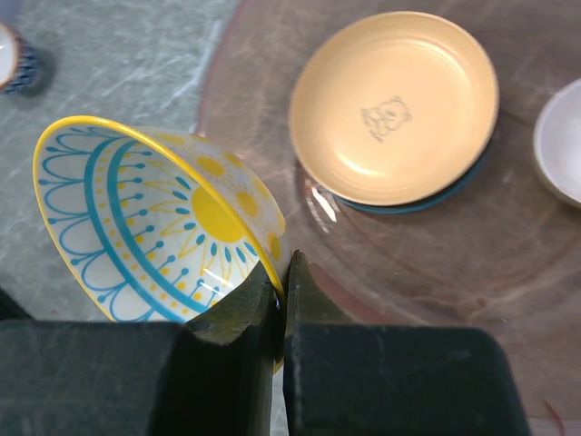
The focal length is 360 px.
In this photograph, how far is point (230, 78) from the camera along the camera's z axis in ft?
1.62

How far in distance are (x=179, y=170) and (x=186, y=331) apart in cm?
13.6

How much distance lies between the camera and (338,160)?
0.38 metres

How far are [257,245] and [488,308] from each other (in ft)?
1.07

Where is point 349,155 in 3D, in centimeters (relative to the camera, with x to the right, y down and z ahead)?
(5.6, -6.4, 37.9)

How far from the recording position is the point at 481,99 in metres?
0.33

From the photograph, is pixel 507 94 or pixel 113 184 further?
pixel 507 94

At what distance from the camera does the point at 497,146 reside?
36.8cm

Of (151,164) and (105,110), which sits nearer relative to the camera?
(151,164)

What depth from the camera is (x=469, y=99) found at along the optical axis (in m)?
0.34

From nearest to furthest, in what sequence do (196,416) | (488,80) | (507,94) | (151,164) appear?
(196,416) → (151,164) → (488,80) → (507,94)

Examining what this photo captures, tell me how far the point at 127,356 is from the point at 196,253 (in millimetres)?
154

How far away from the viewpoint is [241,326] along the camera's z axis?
7.4 cm

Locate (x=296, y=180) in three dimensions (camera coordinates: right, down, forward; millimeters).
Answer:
(-1, -44, 439)

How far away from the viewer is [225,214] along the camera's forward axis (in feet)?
0.57

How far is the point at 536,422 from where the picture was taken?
326 millimetres

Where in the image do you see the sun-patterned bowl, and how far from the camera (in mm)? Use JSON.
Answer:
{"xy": [154, 228], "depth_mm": 179}

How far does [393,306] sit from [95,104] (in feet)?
1.80
